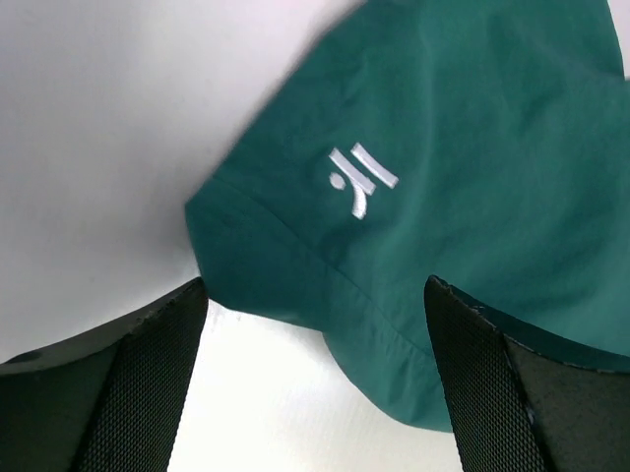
Query: Which is closest to the camera between the surface at 181,207 and the surface at 545,200?
Result: the surface at 181,207
Query: From where this photo was taken, how far away is the surface at 429,453? Use centimeters. A rough figure will do.
Result: 28 cm
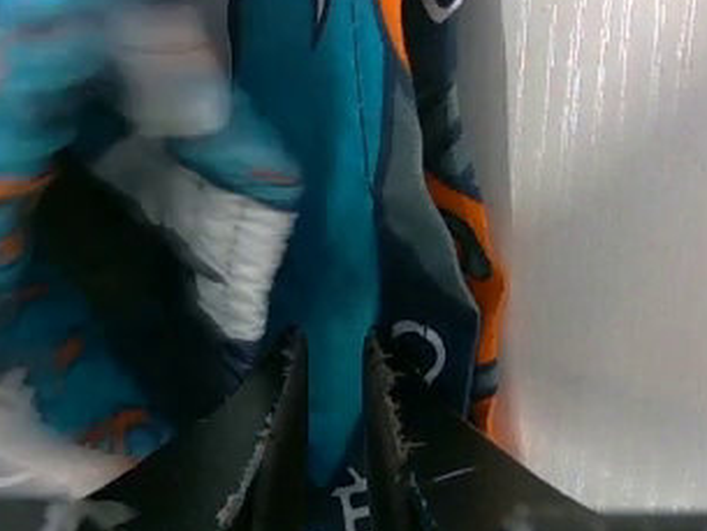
Query: From where this photo was taken, how far away is the surface at 467,488? Use centimeters. A rough figure will do.
Result: 8 cm
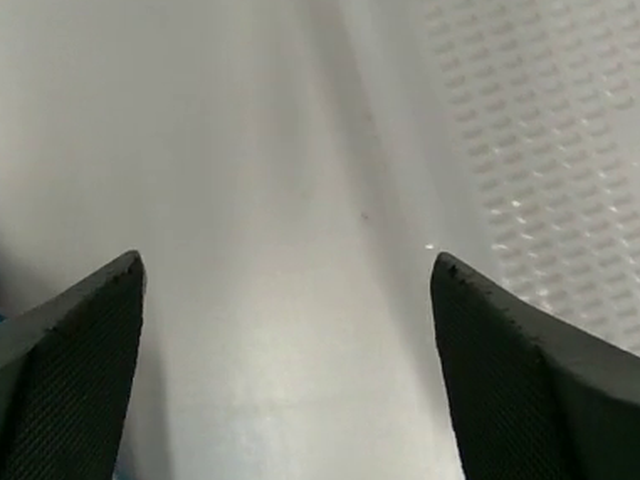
Query: From where this photo was taken, how far away is the surface at 66,244? Use centimeters. A rough figure will do.
Result: 38 cm
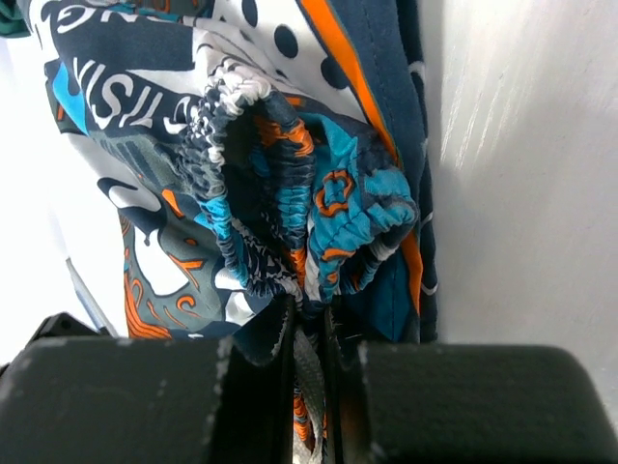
Query: From where this photo was taken, how far away is the surface at 504,312? Use centimeters. A rough figure will do.
Result: 11 cm
